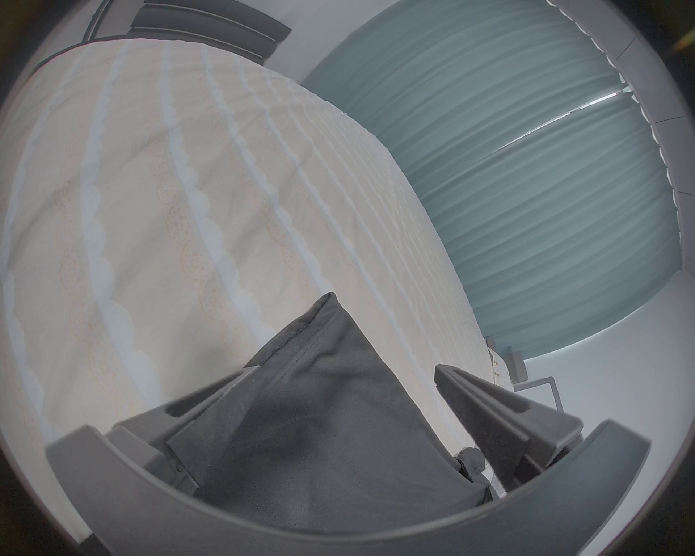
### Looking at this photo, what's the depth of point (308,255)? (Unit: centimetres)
18.1cm

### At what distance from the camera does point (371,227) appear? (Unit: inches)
12.5in

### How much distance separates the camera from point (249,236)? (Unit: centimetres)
13.9cm

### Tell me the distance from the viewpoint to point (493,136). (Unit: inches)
33.7in

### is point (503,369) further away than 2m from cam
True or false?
False

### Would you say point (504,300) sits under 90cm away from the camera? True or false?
False

